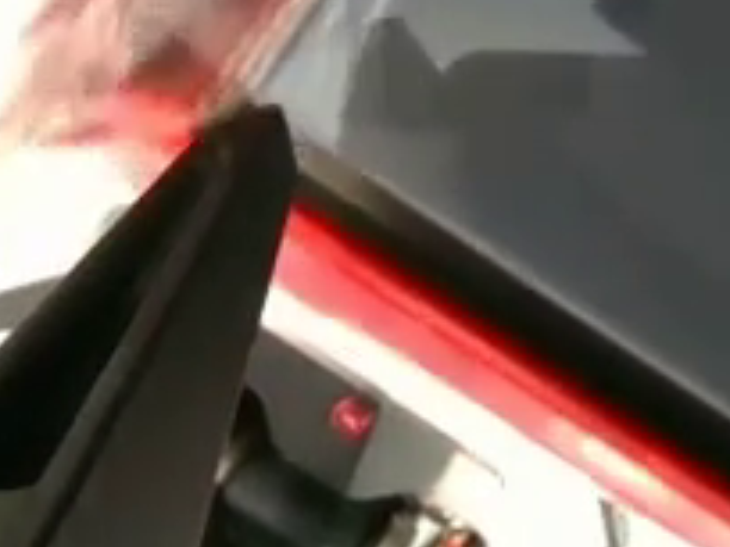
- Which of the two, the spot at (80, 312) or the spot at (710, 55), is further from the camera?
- The spot at (710, 55)
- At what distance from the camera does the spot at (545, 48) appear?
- About 160 mm
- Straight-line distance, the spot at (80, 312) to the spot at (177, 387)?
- About 10 mm
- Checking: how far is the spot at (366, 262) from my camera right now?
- About 173 mm
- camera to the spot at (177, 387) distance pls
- About 101 mm
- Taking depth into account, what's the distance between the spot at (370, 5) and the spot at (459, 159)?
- About 25 mm
